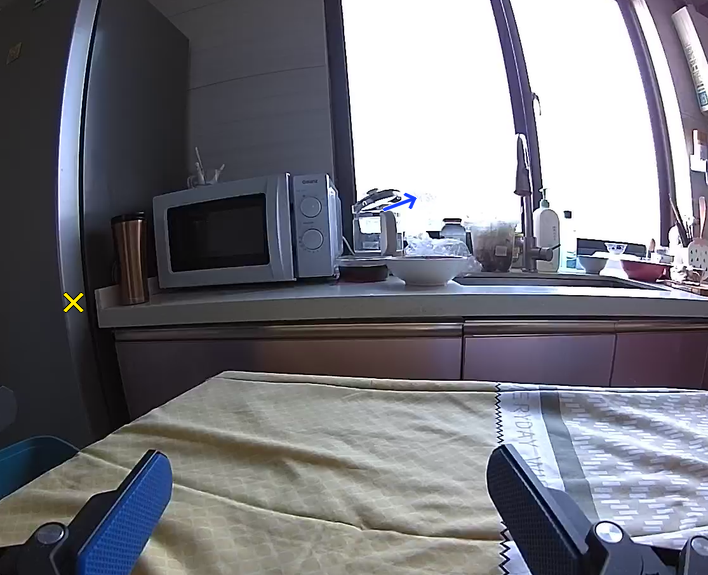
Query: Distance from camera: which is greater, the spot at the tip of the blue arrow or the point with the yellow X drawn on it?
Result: the spot at the tip of the blue arrow
